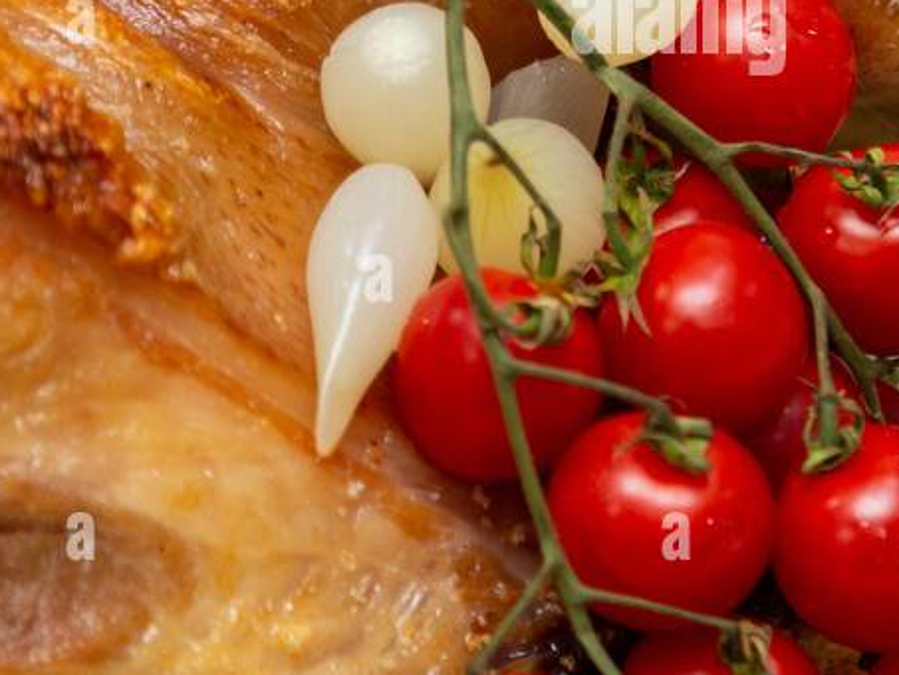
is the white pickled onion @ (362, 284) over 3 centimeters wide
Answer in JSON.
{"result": false}

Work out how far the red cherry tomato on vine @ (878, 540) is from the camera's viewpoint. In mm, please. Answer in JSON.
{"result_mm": 481}

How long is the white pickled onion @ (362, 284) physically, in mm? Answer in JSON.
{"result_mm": 35}

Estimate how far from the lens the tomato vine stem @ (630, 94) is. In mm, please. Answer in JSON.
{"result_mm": 483}

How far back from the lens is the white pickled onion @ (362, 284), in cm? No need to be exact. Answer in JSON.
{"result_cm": 50}

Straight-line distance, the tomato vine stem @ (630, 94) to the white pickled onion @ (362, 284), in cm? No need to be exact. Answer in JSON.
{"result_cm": 4}

